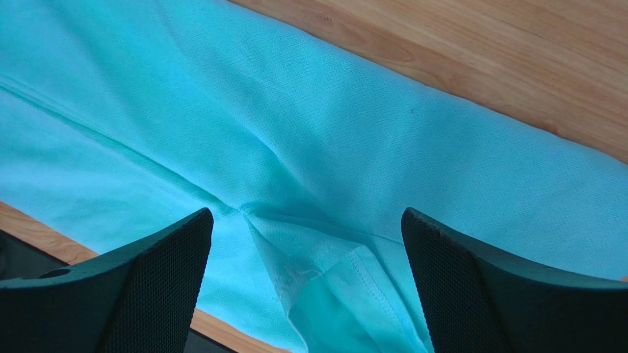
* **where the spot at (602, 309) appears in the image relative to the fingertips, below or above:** Below.
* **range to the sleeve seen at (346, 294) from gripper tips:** 10.0 centimeters.
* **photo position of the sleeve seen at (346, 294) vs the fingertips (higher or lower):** Lower.
